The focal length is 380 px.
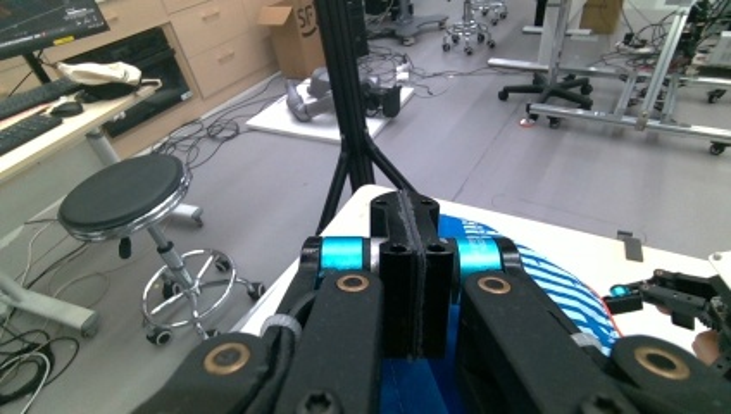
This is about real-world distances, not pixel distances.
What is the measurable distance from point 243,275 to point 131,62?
1.614 m

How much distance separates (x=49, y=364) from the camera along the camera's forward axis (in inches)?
48.64

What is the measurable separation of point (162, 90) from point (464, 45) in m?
2.191

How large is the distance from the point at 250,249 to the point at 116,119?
138.8 centimetres

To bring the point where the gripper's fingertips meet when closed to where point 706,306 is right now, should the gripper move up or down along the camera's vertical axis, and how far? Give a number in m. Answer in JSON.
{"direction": "down", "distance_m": 0.083}

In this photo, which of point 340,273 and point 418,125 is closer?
point 340,273

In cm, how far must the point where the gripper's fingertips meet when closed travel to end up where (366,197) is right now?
60.4

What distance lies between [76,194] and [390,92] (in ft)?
5.055

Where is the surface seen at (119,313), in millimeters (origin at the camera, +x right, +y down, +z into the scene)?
(-910, 392, 1373)

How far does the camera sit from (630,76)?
6.817ft

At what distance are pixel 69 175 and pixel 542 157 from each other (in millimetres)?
2046

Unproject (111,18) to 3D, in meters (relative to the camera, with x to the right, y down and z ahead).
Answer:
(-1.386, -1.028, 2.019)

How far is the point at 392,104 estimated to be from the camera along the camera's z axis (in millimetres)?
2107

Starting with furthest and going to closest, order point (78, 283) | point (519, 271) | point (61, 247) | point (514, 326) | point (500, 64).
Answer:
point (500, 64) > point (61, 247) > point (78, 283) > point (519, 271) > point (514, 326)

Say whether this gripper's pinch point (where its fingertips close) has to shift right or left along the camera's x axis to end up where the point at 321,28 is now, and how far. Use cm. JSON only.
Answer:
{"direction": "left", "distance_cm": 14.9}

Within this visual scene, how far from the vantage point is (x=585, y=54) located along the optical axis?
254.7 cm

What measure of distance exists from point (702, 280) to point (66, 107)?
5.297 ft

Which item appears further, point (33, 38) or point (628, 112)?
point (628, 112)

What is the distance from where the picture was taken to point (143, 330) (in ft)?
4.267

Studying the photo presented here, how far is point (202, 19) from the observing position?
243.3 centimetres

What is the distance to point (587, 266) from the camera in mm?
530

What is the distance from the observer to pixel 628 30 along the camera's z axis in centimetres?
266.4

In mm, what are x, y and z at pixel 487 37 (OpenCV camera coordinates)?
(956, -1341, 2939)

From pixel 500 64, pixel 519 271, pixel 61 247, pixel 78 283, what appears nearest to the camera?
pixel 519 271

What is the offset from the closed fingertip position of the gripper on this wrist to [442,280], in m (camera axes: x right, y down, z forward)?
(0.007, 0.009, -0.031)

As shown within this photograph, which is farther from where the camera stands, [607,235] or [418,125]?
[418,125]

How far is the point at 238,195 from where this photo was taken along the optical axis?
1833 millimetres
